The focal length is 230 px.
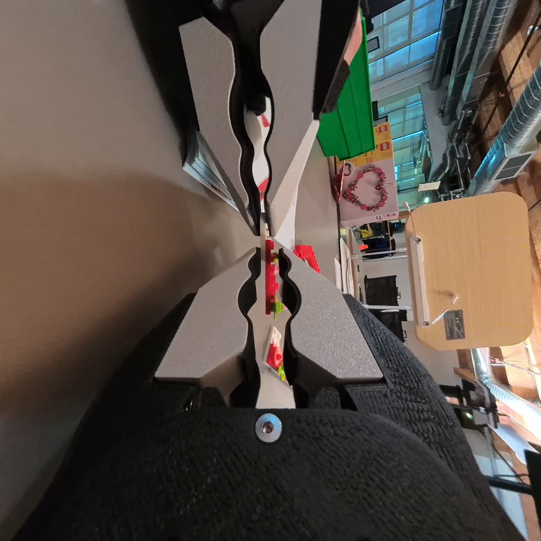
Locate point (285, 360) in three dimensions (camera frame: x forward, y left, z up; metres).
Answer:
(0.080, -0.005, -0.032)

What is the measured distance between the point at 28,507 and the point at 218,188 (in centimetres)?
15.4

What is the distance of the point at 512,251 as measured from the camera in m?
0.492

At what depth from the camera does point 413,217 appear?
51.4 centimetres

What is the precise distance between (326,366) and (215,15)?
0.150 metres

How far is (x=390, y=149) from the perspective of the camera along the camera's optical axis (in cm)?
56.9

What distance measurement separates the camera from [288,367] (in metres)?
0.077

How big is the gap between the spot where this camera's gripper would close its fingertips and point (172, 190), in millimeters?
68

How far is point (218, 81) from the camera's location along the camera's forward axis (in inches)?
4.17

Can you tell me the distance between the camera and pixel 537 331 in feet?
13.309

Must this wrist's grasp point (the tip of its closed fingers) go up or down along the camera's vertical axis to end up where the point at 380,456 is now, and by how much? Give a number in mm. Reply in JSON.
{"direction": "down", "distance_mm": 51}

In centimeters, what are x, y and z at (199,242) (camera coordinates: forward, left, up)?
(13.6, 4.3, 1.7)

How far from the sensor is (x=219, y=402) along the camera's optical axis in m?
0.058

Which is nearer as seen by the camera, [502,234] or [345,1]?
[345,1]

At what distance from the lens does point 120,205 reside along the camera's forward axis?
9.6 centimetres

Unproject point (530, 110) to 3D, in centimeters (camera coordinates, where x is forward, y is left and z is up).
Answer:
(271.6, -311.7, 192.0)

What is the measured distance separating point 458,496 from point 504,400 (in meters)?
6.548

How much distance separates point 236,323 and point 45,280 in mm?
63

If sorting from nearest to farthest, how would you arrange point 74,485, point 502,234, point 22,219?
1. point 74,485
2. point 22,219
3. point 502,234

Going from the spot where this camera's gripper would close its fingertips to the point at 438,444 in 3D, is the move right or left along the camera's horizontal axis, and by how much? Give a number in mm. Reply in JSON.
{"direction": "right", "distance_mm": 38}

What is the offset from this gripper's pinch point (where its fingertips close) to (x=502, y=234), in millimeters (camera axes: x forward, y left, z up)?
(338, -502, 64)

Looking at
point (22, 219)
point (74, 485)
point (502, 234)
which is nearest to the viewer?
point (74, 485)

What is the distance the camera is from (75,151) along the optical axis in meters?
0.083

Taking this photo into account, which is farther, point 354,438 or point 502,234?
point 502,234

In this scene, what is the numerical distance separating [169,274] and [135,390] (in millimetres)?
64

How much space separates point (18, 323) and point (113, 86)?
101 millimetres

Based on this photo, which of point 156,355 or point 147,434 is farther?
point 156,355
